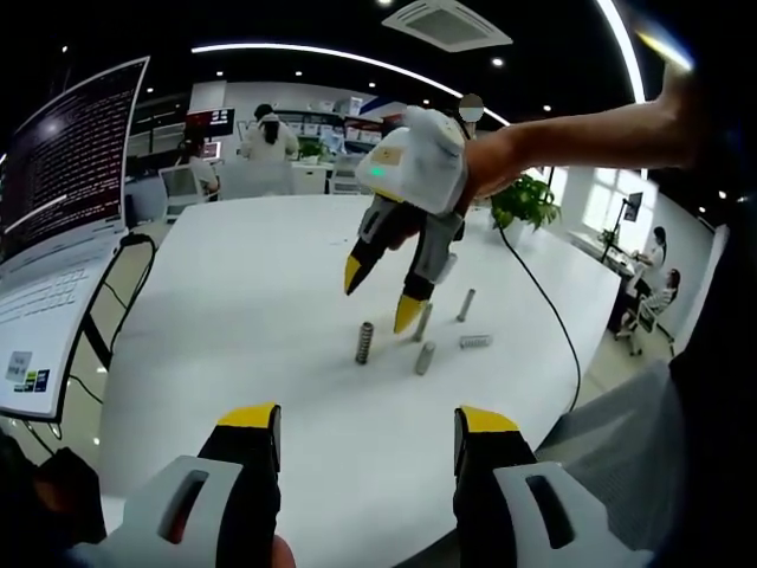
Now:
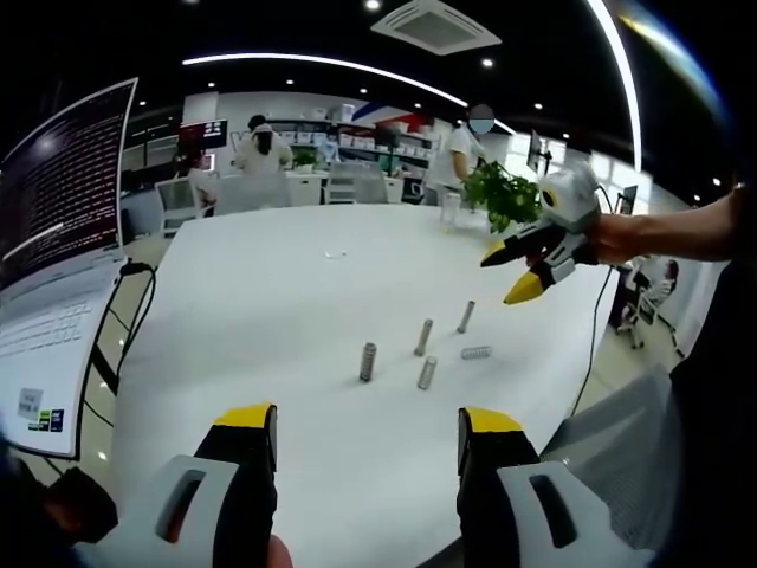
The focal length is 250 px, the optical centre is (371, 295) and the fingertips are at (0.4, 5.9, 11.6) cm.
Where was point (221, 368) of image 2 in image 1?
[217, 346]
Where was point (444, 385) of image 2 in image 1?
[441, 372]
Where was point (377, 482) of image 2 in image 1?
[371, 468]
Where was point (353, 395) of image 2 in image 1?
[349, 378]
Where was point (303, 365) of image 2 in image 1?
[300, 345]
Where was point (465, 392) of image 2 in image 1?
[462, 380]
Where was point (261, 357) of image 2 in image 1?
[259, 338]
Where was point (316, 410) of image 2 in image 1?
[311, 391]
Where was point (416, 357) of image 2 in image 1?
[414, 342]
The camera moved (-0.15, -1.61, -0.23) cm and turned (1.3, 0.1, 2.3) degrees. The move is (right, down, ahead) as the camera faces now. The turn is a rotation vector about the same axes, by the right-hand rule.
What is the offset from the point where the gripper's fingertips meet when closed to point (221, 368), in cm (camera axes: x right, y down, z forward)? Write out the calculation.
Match in image 1: (217, 346)
Lens distortion: too large to triangulate
Estimated depth ~ 27.7 cm
Right of the camera ~ -19.8 cm
Down from the camera ~ 9.6 cm
Offset = (right, down, depth) - fingertips = (-19.8, 9.6, 27.7) - (0.4, 5.9, 11.6) = (-20.2, 3.7, 16.1) cm
Is that point where the fingertips would close? no
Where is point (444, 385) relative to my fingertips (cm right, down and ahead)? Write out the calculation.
Match in image 1: (441, 372)
Lens distortion: too large to triangulate
Estimated depth ~ 30.3 cm
Right of the camera ~ 9.4 cm
Down from the camera ~ 11.8 cm
Offset = (right, down, depth) - fingertips = (9.4, 11.8, 30.3) - (0.4, 5.9, 11.6) = (9.0, 5.9, 18.7) cm
Is that point where the fingertips would close? no
